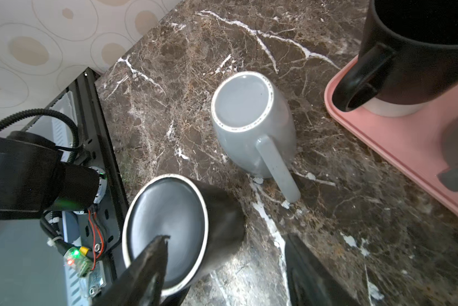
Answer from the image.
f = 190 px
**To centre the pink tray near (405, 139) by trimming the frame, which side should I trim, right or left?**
Left.

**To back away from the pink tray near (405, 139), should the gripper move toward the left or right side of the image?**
Left.

